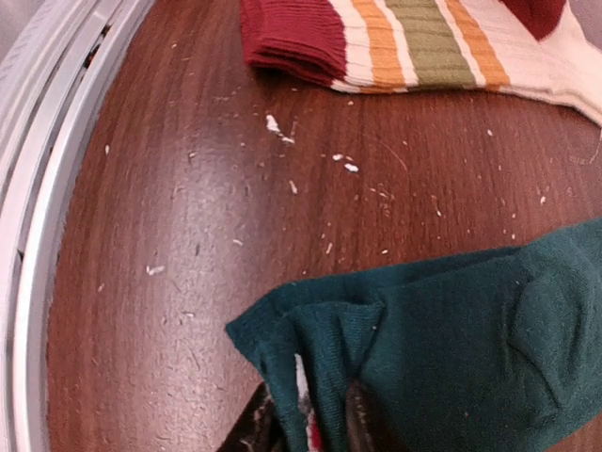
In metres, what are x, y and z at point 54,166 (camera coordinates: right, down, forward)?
(-0.126, -0.029, 0.124)

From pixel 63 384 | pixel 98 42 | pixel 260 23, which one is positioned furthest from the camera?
pixel 98 42

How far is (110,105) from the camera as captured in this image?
0.135 meters

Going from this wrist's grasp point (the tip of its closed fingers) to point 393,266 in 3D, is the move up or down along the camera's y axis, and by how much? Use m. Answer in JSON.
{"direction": "up", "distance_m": 0.040}

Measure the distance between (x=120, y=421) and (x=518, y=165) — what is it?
0.199 meters

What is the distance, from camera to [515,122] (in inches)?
5.15

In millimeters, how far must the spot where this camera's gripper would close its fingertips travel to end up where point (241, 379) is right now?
24

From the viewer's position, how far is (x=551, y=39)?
13.9cm

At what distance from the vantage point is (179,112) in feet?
0.431

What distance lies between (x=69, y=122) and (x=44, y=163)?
0.025 meters

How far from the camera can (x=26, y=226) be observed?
11.5 cm

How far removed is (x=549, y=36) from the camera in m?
0.138

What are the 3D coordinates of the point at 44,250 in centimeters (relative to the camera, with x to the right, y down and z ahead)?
(-11.8, 1.2, 11.2)

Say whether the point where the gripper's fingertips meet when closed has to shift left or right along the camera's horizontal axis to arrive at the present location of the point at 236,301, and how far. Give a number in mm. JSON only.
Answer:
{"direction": "left", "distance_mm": 25}

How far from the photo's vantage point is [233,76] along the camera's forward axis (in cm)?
13.7

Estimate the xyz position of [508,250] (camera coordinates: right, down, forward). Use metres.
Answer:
(0.080, 0.010, 0.109)

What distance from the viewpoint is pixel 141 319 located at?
104 mm

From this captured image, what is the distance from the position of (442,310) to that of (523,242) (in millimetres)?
52

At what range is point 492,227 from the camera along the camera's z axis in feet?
0.375

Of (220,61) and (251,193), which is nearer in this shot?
(251,193)

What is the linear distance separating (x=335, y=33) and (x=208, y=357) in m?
0.146

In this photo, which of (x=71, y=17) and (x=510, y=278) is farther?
(x=71, y=17)

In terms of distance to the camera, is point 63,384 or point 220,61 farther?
point 220,61

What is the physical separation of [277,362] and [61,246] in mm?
108

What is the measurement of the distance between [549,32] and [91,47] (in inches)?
11.51

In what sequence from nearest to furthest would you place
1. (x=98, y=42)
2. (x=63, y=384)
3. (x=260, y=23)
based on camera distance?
(x=63, y=384) < (x=260, y=23) < (x=98, y=42)

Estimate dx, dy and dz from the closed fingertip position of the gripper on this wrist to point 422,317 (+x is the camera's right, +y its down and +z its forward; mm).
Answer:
(37, -24, 6)
